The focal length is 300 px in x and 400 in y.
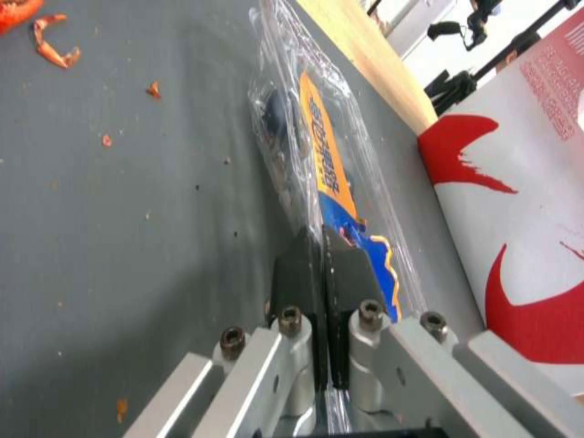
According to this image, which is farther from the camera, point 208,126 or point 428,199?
point 428,199

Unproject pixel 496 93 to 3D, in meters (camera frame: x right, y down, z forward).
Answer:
(0.266, -0.126, 0.376)

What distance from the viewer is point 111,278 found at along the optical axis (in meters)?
0.10

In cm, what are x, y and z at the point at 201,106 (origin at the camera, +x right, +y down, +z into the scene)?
(-4.6, -4.5, 15.3)

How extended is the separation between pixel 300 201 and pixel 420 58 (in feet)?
10.21

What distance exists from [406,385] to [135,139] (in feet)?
0.39

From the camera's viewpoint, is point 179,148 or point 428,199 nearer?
point 179,148

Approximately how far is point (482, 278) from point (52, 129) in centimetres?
41.7

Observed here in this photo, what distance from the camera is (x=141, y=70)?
5.28 inches

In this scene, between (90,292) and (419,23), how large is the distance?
3177 mm

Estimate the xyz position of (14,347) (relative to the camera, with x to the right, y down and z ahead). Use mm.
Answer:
(-70, 24, 74)

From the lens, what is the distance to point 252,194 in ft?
0.51

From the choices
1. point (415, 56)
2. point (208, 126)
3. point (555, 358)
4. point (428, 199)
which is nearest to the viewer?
point (208, 126)

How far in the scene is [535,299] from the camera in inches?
12.48

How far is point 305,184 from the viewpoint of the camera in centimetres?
15.1

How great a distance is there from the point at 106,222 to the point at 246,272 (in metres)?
0.06

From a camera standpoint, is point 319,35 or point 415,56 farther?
point 415,56

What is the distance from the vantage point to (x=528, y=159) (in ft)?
1.10

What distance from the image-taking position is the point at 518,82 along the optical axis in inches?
14.13

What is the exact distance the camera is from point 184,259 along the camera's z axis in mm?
115

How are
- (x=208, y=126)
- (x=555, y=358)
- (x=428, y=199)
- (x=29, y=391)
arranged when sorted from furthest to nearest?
1. (x=428, y=199)
2. (x=555, y=358)
3. (x=208, y=126)
4. (x=29, y=391)

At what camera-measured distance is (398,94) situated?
492 millimetres

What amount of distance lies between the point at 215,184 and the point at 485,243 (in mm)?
354
